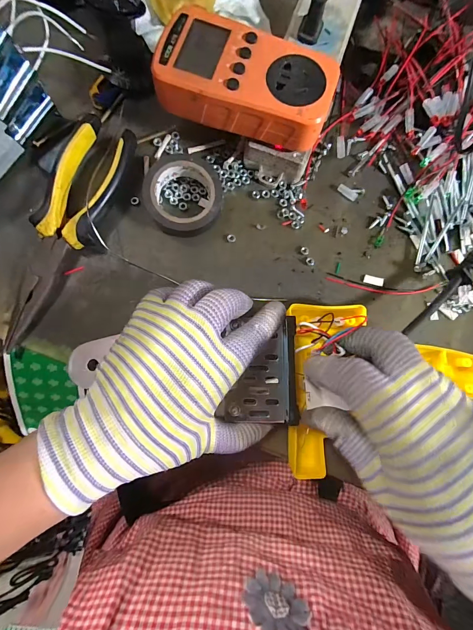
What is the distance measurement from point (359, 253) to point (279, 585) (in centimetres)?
24.9

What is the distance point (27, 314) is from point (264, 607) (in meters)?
0.244

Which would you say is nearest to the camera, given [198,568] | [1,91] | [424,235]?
[198,568]

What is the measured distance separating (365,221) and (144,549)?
30.4 cm

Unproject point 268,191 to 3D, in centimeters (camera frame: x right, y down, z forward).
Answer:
(2.9, -11.0, 27.3)

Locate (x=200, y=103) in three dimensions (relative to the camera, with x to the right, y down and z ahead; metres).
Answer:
(-0.026, -0.152, 0.221)

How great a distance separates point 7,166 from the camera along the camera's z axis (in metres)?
0.246

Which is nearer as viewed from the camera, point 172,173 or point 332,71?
point 332,71

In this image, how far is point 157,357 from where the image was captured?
17.6 cm

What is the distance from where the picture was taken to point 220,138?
27.6cm

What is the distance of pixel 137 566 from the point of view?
0.589 feet

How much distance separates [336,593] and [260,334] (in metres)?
0.160

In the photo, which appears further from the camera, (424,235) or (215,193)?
(424,235)

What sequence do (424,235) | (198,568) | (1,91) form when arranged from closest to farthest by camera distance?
(198,568) → (1,91) → (424,235)

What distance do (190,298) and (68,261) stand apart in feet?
0.383

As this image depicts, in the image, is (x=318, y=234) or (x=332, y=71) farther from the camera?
(x=318, y=234)

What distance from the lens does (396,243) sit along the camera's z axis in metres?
0.281

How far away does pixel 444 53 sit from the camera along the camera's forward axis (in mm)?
281

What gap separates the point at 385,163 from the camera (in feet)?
0.941

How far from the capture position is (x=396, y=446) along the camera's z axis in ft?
0.497

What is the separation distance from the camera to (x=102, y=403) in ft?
0.588

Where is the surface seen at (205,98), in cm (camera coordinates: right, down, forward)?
(-2.2, -15.3, 21.7)

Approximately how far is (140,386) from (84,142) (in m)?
0.204
